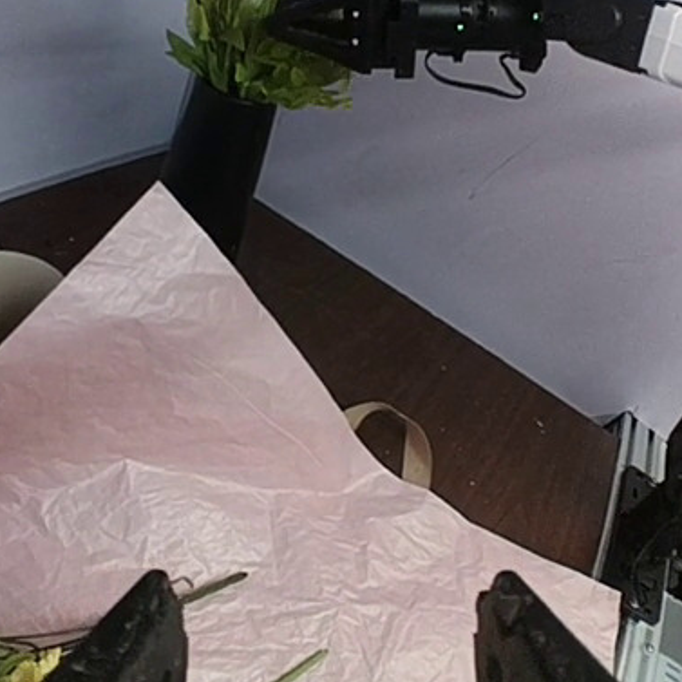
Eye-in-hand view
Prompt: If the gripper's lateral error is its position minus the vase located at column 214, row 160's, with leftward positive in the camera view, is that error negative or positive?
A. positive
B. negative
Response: B

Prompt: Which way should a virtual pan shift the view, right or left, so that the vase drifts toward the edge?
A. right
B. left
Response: A

